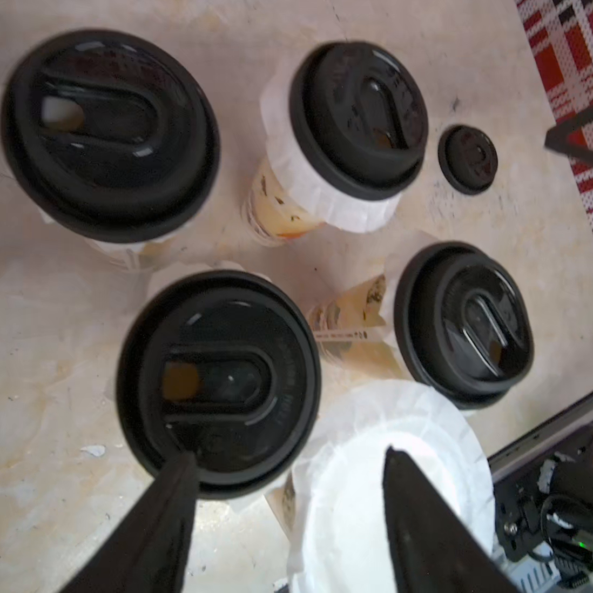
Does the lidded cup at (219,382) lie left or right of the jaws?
left

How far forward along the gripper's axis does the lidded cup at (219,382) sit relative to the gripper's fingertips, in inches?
about 1.9 in

